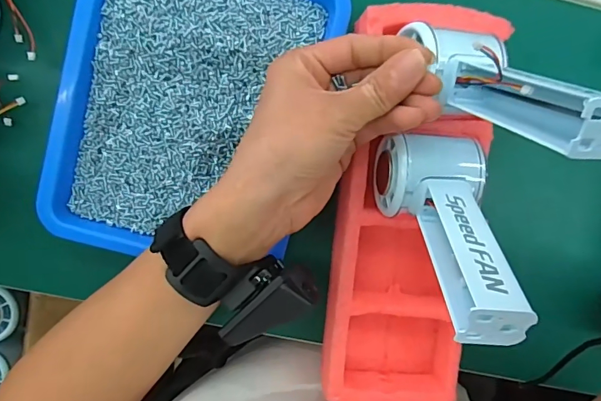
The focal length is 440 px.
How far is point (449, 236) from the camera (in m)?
0.229
